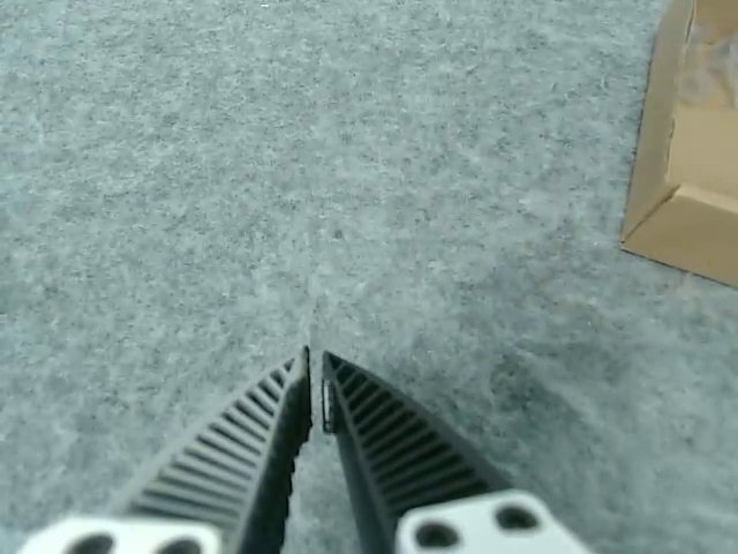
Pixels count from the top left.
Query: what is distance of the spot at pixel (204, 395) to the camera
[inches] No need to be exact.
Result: 7
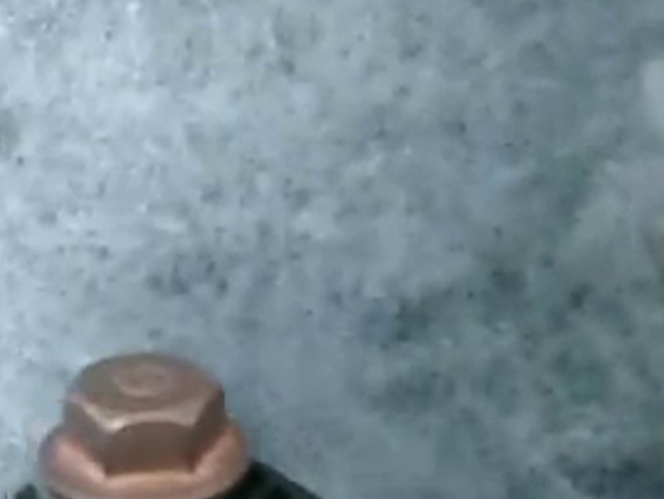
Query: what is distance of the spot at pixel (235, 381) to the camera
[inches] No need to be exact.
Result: 6
